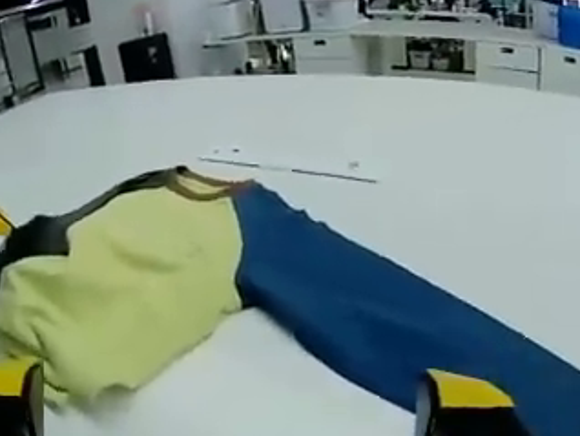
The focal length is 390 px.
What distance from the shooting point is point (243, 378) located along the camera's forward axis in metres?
0.250

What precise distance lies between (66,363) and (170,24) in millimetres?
2889

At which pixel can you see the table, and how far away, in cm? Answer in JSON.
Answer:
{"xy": [497, 199], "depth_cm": 41.4}

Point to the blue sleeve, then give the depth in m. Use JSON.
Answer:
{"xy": [405, 334], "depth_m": 0.265}

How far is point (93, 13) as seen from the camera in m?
2.750

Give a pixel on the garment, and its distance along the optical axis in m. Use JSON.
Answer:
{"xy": [148, 281], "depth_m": 0.334}

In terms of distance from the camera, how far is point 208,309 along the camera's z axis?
302 millimetres

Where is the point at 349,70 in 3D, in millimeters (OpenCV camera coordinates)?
(393, -907, 2264)

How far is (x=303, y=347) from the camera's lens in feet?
0.890

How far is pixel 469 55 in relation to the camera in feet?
13.246

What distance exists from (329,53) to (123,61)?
1.597 m

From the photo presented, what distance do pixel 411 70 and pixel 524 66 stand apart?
2657 mm

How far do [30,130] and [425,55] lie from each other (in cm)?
444.6

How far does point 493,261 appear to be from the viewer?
0.325 m

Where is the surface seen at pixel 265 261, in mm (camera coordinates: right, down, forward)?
(-22, 40, 351)

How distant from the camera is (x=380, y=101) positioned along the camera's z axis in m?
0.787

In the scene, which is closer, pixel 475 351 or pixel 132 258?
pixel 475 351

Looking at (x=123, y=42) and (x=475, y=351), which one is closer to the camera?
(x=475, y=351)

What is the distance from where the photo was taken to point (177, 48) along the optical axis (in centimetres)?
263.9

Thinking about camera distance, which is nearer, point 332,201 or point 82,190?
point 332,201
